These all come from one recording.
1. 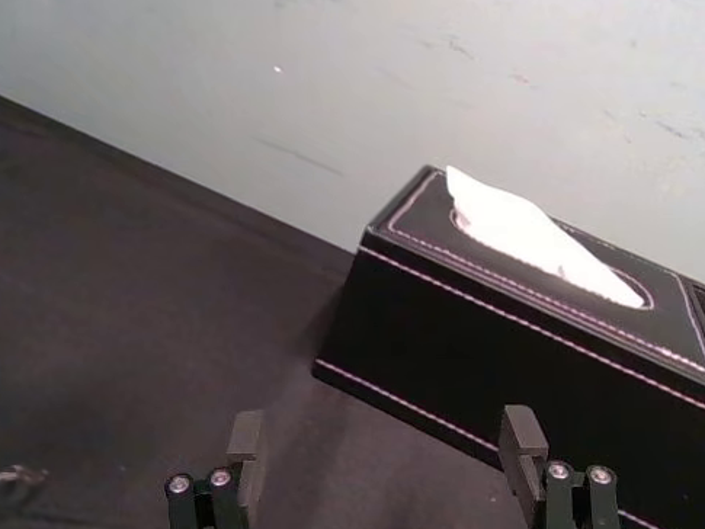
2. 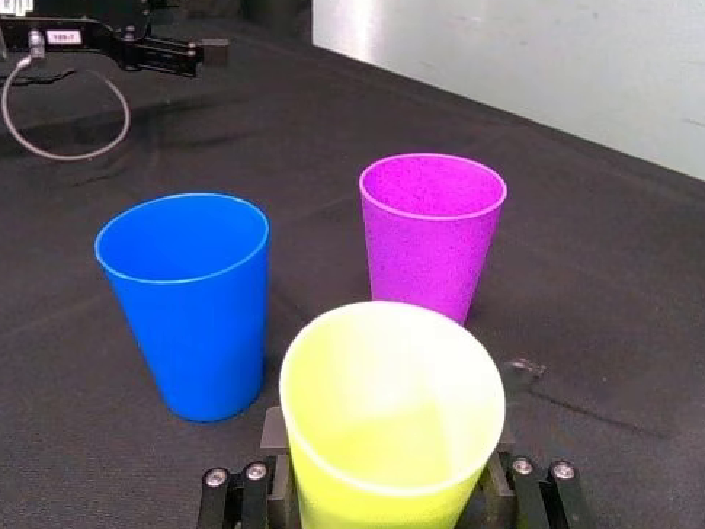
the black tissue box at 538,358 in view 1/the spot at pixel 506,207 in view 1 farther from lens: The spot at pixel 506,207 in view 1
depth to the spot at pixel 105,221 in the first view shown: 37.6cm
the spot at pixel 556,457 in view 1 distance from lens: 28.0cm
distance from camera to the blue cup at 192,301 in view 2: 19.3cm
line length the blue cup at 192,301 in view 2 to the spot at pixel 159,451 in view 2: 7.7cm
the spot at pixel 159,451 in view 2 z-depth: 23.0cm
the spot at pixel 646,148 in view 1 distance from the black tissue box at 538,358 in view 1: 40.9cm
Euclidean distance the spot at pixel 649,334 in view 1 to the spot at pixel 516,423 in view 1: 13.0cm
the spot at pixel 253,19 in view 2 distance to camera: 92.9cm
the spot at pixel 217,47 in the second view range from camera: 41.2cm
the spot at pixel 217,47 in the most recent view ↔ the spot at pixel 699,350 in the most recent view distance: 35.9cm
